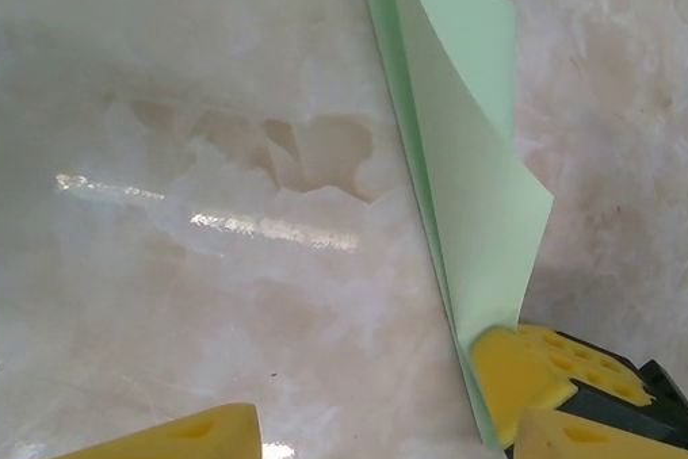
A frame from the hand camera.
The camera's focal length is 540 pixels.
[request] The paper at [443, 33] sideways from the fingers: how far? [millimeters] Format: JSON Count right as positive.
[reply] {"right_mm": 19}
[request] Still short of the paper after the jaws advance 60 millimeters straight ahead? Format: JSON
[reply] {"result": true}
